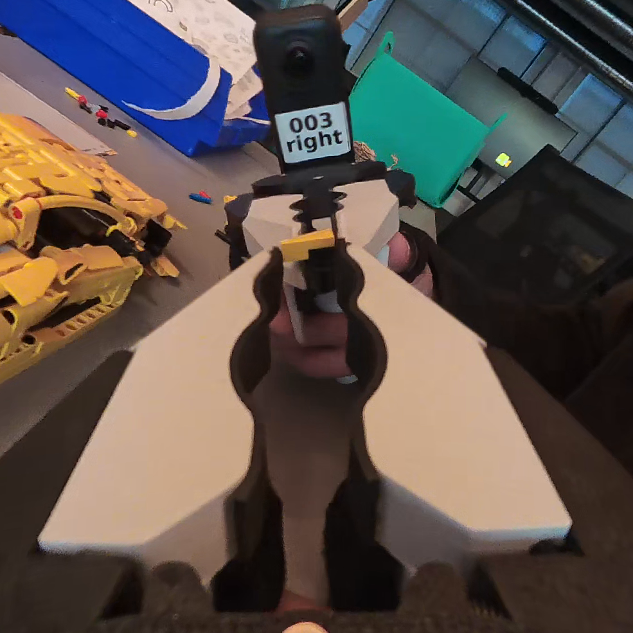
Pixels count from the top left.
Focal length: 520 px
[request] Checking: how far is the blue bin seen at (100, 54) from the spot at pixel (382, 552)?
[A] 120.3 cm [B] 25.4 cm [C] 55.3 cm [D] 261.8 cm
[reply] [C]
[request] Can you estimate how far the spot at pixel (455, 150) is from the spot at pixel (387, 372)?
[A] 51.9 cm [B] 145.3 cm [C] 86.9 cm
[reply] [B]
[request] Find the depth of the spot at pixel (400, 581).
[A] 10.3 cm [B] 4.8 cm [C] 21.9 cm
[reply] [C]
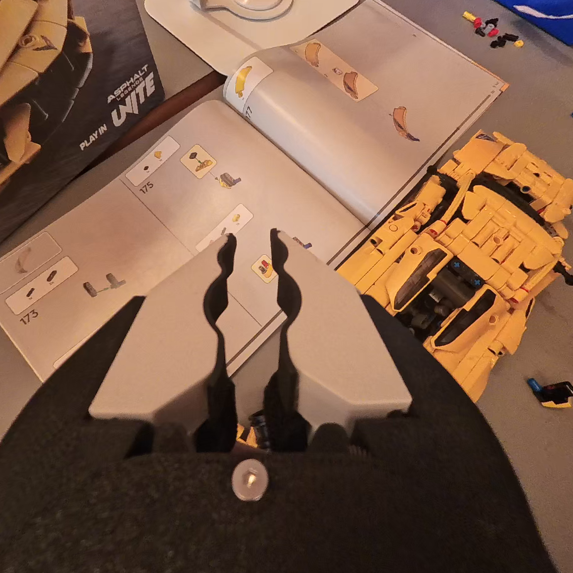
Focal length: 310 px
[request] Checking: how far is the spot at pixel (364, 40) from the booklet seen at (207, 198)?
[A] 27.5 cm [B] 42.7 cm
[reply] [A]
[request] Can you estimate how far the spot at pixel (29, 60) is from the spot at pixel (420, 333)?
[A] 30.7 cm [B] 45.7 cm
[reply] [A]
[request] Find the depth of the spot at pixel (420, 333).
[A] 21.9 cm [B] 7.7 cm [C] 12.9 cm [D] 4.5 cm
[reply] [A]
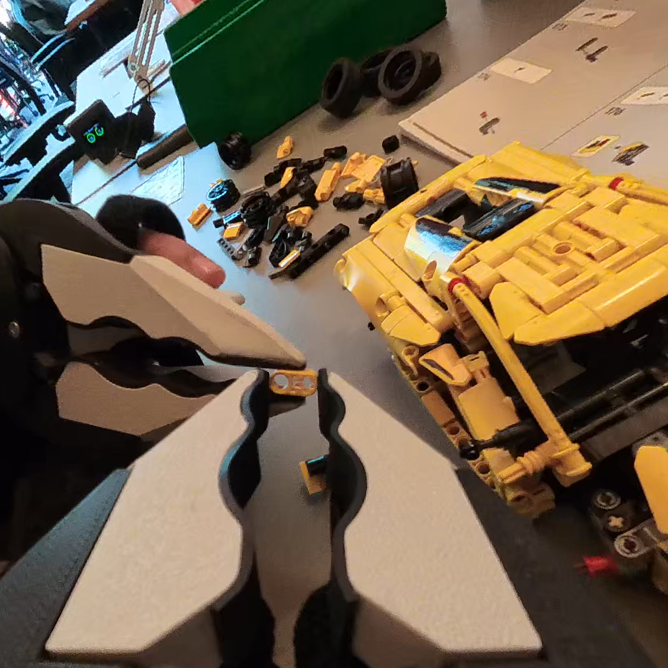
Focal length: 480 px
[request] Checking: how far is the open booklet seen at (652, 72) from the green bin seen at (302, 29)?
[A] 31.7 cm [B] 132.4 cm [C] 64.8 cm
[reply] [A]
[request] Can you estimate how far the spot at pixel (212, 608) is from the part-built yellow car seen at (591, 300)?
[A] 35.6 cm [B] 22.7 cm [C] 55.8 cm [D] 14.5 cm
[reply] [D]
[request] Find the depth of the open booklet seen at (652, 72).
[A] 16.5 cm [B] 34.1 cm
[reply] [B]
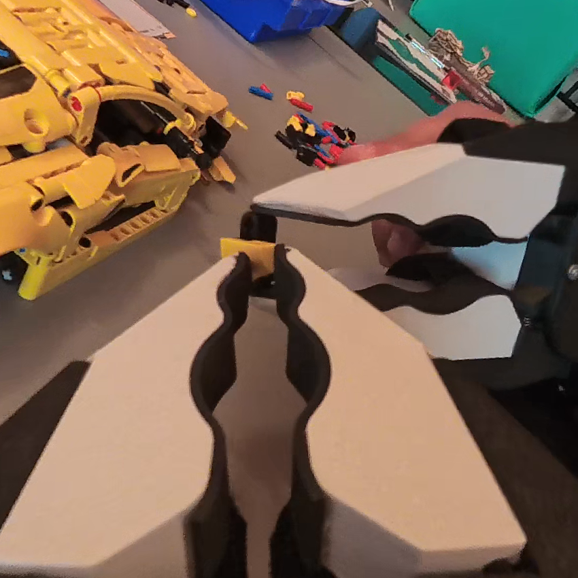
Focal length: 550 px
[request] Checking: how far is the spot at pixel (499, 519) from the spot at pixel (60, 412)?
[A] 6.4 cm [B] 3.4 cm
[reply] [A]
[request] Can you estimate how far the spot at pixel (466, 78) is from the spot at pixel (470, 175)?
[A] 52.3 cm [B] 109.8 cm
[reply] [B]
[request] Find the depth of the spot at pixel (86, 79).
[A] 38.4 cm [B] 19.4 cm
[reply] [B]
